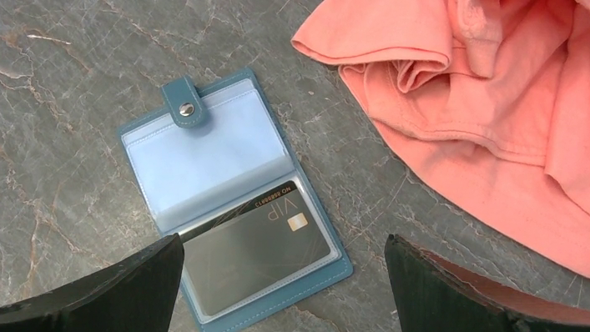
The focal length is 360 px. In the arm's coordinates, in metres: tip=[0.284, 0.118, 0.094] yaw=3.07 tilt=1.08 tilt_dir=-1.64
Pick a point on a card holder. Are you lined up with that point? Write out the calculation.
Card holder: pixel (228, 193)
Going straight down, the gripper lands at: (284, 251)
Error right in the image ≈ -0.037 m
Error up in the image ≈ 0.036 m
Image right, in the arm's axes = (cos(yaw), sin(yaw)) = (cos(3.07), sin(3.07)) = (-0.997, 0.072)
Image up, in the arm's axes = (-sin(yaw), cos(yaw)) = (-0.072, -0.997)
Move = error right × image right + error up × image up = -0.037 × (-0.997, 0.072) + 0.036 × (-0.072, -0.997) = (0.034, -0.039) m
New position = tip + move = (0.284, 0.118) + (0.034, -0.039) = (0.318, 0.079) m
Length of the move = √(0.034² + (-0.039)²) = 0.052 m
Lined up (within 0.02 m)? 0.052 ≥ 0.02, so no
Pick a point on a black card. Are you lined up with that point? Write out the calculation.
Black card: pixel (263, 245)
Going straight down, the gripper lands at: (284, 251)
Error right in the image ≈ -0.014 m
Error up in the image ≈ 0.003 m
Image right, in the arm's axes = (cos(yaw), sin(yaw)) = (cos(3.07), sin(3.07)) = (-0.997, 0.072)
Image up, in the arm's axes = (-sin(yaw), cos(yaw)) = (-0.072, -0.997)
Move = error right × image right + error up × image up = -0.014 × (-0.997, 0.072) + 0.003 × (-0.072, -0.997) = (0.014, -0.004) m
New position = tip + move = (0.284, 0.118) + (0.014, -0.004) = (0.298, 0.114) m
Length of the move = √(0.014² + (-0.004)²) = 0.015 m
Lined up (within 0.02 m)? 0.015 < 0.02, so yes
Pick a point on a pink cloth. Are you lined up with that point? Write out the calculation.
Pink cloth: pixel (493, 83)
Going straight down, the gripper lands at: (284, 251)
Error right in the image ≈ 0.125 m
Error up in the image ≈ 0.097 m
Image right, in the arm's axes = (cos(yaw), sin(yaw)) = (cos(3.07), sin(3.07)) = (-0.997, 0.072)
Image up, in the arm's axes = (-sin(yaw), cos(yaw)) = (-0.072, -0.997)
Move = error right × image right + error up × image up = 0.125 × (-0.997, 0.072) + 0.097 × (-0.072, -0.997) = (-0.132, -0.088) m
New position = tip + move = (0.284, 0.118) + (-0.132, -0.088) = (0.152, 0.030) m
Length of the move = √((-0.132)² + (-0.088)²) = 0.159 m
Lined up (within 0.02 m)? 0.159 ≥ 0.02, so no
